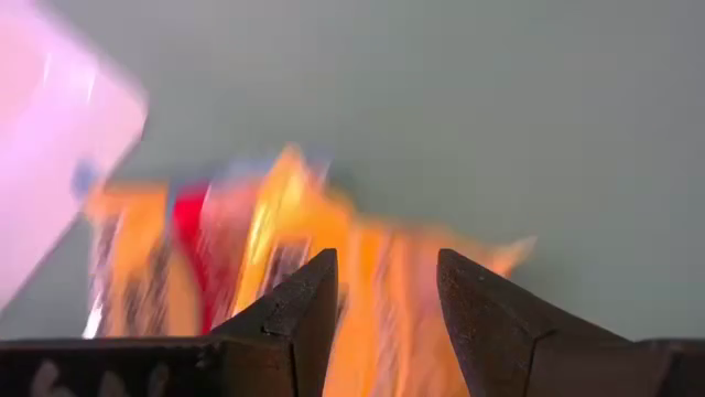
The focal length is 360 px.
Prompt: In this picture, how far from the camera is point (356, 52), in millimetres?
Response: 200 mm

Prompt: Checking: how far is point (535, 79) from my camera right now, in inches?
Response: 7.2 in

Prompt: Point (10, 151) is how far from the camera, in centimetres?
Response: 23.4 cm

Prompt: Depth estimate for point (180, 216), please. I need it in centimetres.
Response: 19.5 cm

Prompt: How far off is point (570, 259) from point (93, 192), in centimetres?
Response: 27.9 cm

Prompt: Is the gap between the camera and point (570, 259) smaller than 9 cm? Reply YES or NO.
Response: NO

